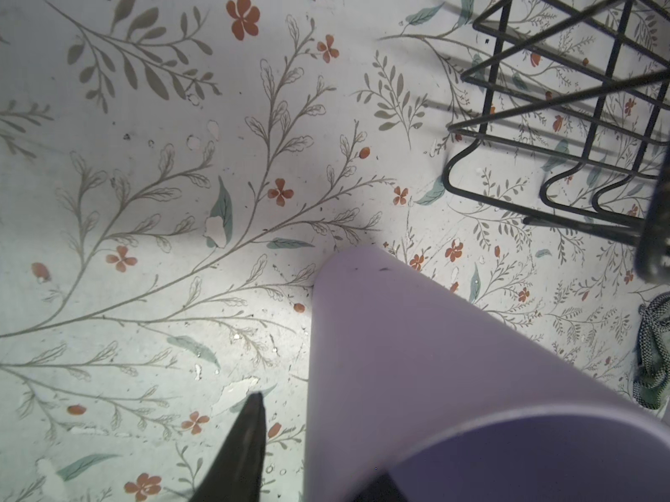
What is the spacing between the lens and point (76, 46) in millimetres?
103

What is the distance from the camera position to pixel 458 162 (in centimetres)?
21.1

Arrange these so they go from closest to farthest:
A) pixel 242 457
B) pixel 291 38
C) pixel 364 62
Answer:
pixel 242 457 → pixel 291 38 → pixel 364 62

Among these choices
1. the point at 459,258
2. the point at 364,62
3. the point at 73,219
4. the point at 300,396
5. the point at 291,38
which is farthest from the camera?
the point at 459,258

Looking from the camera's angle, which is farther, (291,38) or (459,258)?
(459,258)

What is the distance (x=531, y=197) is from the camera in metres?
0.256

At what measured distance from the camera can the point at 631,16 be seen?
258mm

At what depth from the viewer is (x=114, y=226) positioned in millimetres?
122

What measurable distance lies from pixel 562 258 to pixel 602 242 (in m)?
0.063

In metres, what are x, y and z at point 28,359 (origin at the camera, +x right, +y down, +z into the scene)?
(-0.147, 0.049, 0.117)

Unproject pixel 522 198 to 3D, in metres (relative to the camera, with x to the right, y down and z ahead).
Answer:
(0.151, -0.041, 0.252)

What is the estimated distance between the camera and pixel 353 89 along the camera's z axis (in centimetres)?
16.3

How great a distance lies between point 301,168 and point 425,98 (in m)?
0.093

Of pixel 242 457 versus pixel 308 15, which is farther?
pixel 308 15

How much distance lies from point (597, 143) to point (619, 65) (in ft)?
0.189

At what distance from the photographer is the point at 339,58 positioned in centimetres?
15.5

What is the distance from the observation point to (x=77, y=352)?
4.96 inches

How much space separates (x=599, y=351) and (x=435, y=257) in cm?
30.4

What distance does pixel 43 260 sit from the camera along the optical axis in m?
0.112

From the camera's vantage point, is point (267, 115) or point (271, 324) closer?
point (267, 115)

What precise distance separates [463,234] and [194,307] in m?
0.198

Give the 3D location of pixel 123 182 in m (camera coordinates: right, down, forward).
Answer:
(-0.099, -0.030, 0.120)

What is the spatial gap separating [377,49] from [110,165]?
15.2 centimetres
